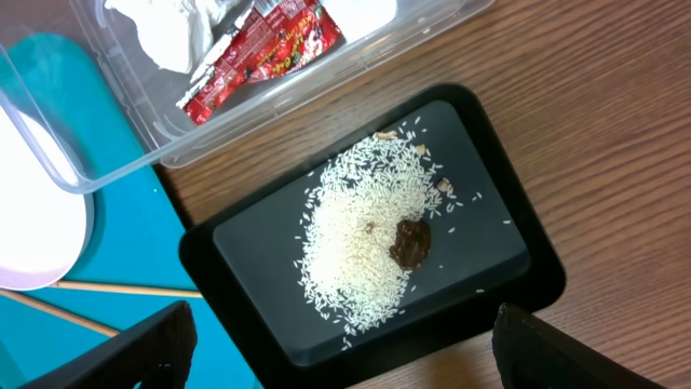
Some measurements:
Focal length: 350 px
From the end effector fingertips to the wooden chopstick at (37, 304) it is 44.2 cm.
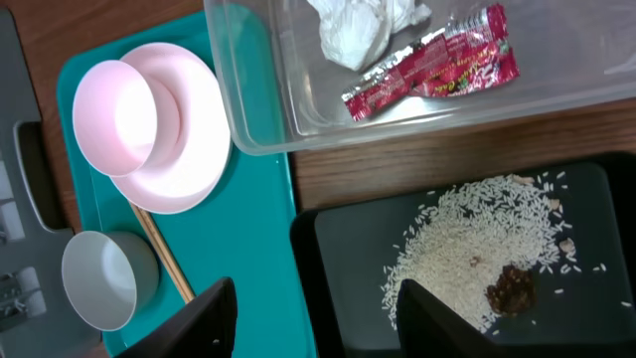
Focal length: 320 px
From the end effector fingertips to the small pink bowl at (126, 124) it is 38.0 cm.
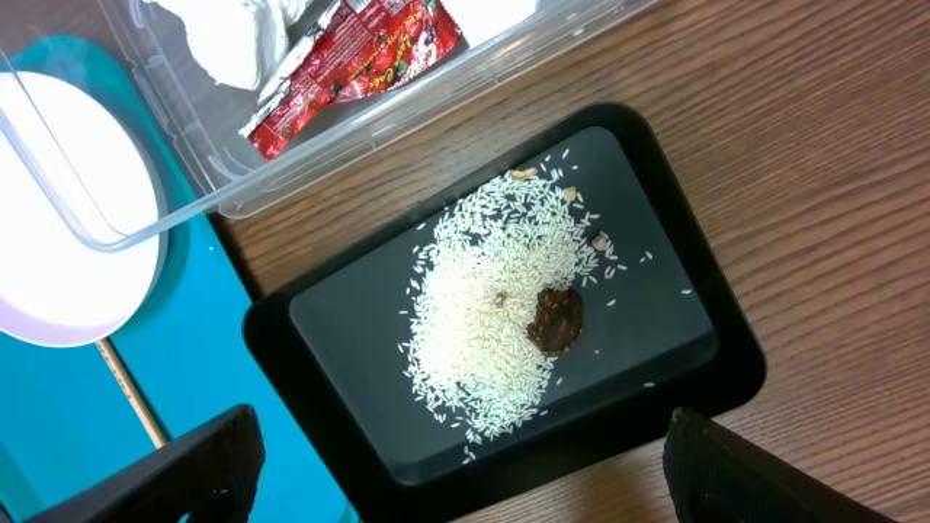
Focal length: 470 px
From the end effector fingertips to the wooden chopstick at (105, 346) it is 38.5 cm.
